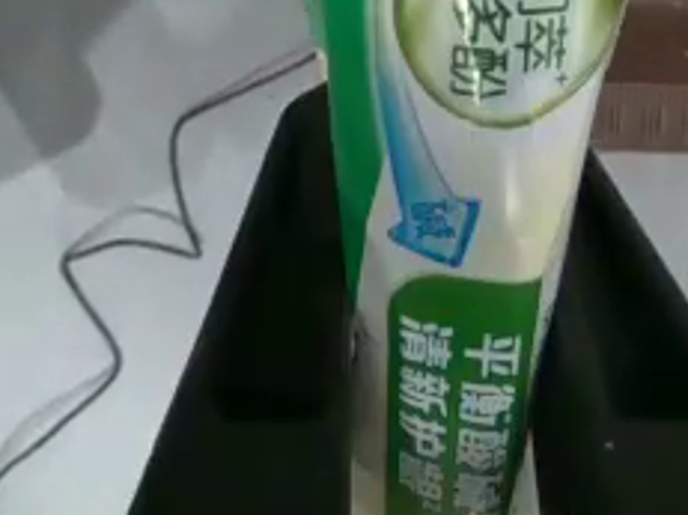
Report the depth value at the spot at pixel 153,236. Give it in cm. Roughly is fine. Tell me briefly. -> The spot at pixel 153,236 has a depth from the camera of 109 centimeters.
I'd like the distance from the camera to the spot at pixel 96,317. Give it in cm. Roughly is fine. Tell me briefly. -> The camera sees the spot at pixel 96,317 at a depth of 111 centimeters.
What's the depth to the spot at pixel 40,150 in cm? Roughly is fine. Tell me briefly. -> In camera coordinates, the spot at pixel 40,150 has a depth of 104 centimeters.
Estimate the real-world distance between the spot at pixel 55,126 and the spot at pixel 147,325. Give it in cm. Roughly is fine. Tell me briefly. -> Between the spot at pixel 55,126 and the spot at pixel 147,325, the distance is 25 centimeters.
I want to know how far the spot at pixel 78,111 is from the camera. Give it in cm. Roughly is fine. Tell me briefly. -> The spot at pixel 78,111 sits 103 centimeters from the camera.
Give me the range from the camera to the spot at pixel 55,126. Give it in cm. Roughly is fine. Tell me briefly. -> From where the picture was taken, the spot at pixel 55,126 is about 103 centimeters away.
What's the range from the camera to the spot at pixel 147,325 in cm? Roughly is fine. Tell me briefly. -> The camera sees the spot at pixel 147,325 at a depth of 113 centimeters.
